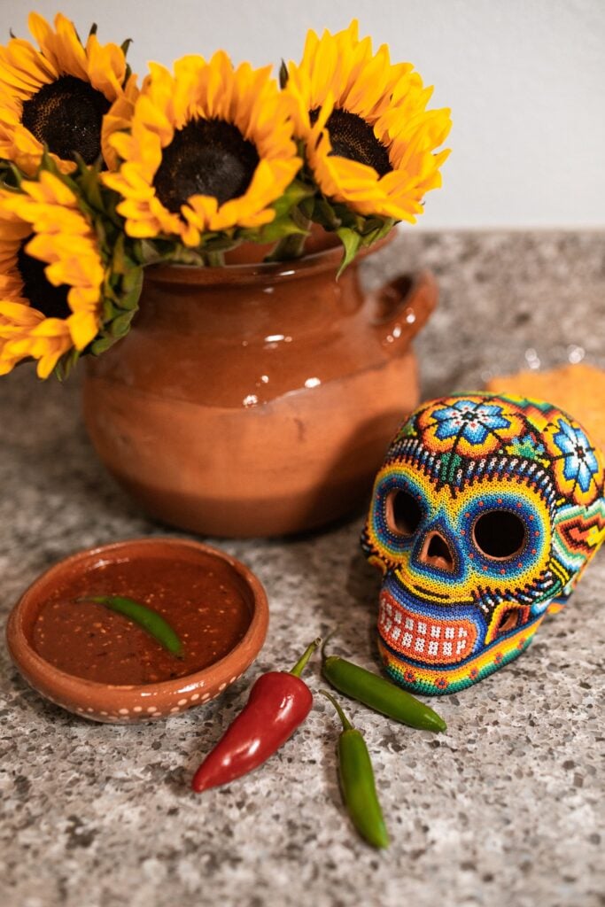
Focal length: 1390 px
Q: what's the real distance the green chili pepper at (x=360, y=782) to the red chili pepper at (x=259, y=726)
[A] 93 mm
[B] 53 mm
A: [B]
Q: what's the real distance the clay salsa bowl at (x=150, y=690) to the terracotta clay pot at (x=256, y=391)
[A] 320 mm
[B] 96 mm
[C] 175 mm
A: [C]
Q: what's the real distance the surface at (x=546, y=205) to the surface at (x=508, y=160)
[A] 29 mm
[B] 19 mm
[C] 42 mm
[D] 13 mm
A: [C]
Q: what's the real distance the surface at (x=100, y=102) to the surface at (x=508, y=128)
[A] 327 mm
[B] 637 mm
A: [A]
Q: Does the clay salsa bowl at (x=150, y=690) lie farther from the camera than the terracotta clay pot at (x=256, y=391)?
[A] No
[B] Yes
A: [A]
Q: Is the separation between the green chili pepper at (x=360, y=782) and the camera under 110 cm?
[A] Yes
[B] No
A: [A]
